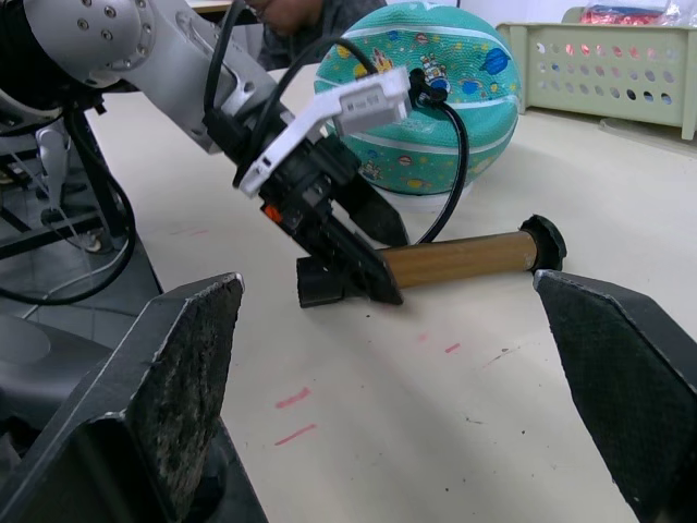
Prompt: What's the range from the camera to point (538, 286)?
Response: 10.2 cm

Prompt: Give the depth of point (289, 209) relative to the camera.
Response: 24.3 cm

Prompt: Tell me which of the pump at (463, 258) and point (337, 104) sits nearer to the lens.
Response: point (337, 104)

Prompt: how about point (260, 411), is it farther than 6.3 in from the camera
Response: yes

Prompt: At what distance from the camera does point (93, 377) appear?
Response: 6.0 cm

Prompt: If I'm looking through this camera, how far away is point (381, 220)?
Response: 31.2 cm

